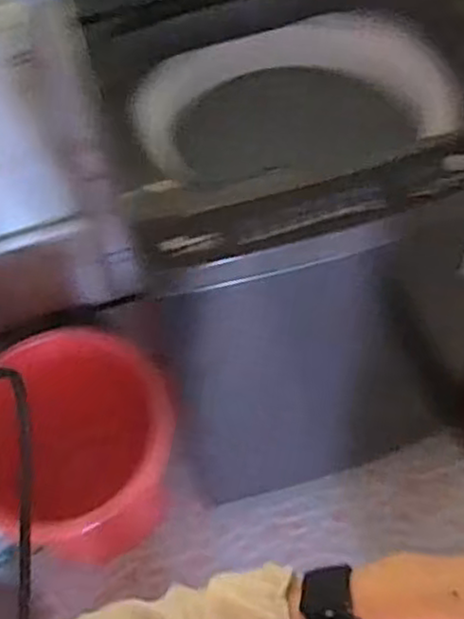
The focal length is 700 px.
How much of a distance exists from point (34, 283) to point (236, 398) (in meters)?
0.585

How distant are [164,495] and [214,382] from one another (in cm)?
25.8

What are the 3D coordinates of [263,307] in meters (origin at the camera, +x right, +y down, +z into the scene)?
(0.064, -0.005, 1.444)

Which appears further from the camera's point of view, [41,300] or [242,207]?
[41,300]

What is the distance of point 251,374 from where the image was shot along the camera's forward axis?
148.2 cm

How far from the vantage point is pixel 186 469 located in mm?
1490

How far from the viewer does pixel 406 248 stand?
137.8cm

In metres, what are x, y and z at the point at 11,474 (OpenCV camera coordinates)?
(-0.430, 0.321, 1.368)

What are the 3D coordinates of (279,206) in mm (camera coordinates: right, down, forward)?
(56, -121, 827)

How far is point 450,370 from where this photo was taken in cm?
146.4

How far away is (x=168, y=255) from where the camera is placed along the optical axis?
2.537 ft

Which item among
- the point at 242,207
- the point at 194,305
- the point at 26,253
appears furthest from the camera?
the point at 26,253

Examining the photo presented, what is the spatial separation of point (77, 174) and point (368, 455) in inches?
35.96

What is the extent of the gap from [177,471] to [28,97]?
33.75 inches

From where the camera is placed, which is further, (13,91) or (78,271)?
(78,271)

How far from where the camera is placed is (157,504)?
4.827 ft

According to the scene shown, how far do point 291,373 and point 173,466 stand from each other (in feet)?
1.027

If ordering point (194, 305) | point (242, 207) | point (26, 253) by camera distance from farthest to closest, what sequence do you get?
point (26, 253) > point (194, 305) > point (242, 207)

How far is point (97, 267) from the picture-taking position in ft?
5.849

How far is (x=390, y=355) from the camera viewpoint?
1.471 m

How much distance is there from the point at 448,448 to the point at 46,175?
1069 mm

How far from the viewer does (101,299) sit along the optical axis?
1.830 meters
